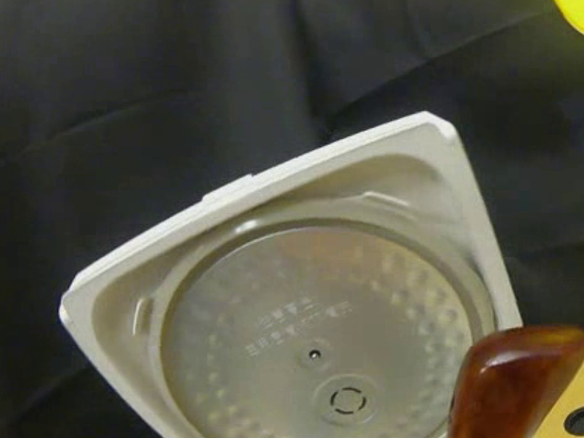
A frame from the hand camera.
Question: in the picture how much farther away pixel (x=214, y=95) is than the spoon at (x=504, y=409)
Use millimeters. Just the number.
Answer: 833

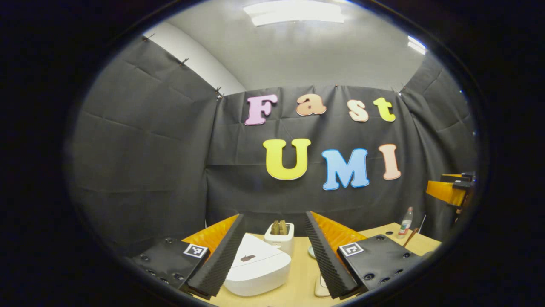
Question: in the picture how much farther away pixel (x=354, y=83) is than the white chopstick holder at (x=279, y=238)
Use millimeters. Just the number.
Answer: 1453

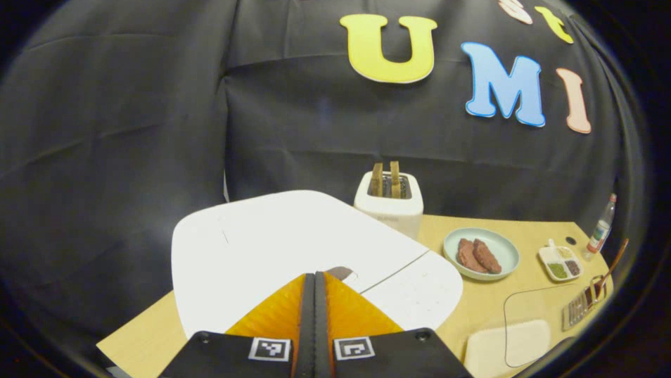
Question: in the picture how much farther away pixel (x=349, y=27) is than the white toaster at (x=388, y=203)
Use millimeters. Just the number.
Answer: 172

